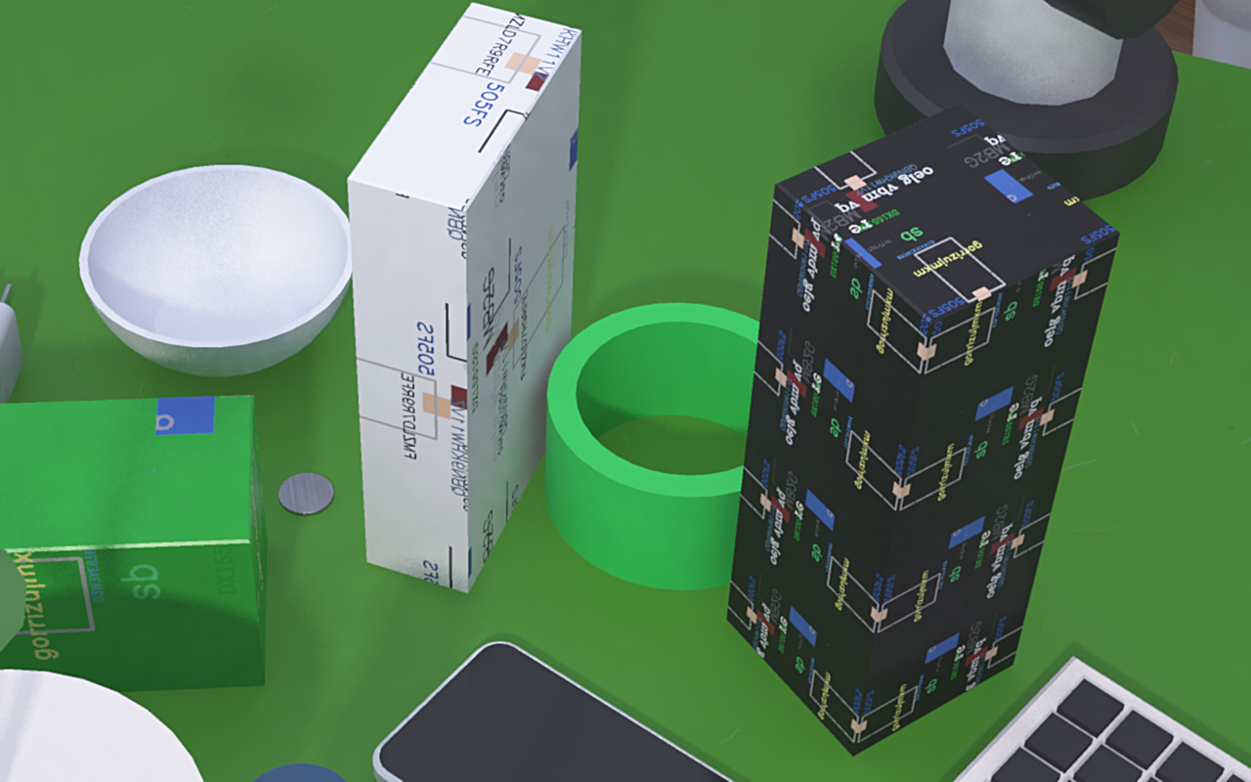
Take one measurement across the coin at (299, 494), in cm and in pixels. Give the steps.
True span ≈ 2.0 cm
Edge pixels: (279, 494), (333, 494)
Apparent span = 333 − 279 = 54 px
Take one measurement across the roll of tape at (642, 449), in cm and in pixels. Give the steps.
True span ≈ 10.3 cm
Edge pixels: (628, 580), (659, 304)
Apparent span = √((659 − 628)² + (580 − 304)²) = 278 px
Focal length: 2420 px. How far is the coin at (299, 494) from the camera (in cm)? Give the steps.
Distance = focal length × true span ÷ apparent span = 2420 × 2.0 ÷ 54 = 89.6 cm
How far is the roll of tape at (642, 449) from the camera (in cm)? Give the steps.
Distance = focal length × true span ÷ apparent span = 2420 × 10.3 ÷ 278 = 89.7 cm
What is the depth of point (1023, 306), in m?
0.680
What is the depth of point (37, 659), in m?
0.785
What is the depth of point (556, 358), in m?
0.865
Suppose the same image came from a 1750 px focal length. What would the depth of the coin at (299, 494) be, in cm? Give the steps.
Distance = focal length × true span ÷ apparent span = 1750 × 2.0 ÷ 54 = 64.8 cm
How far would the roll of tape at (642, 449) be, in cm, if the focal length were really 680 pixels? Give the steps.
Distance = focal length × true span ÷ apparent span = 680 × 10.3 ÷ 278 = 25.2 cm
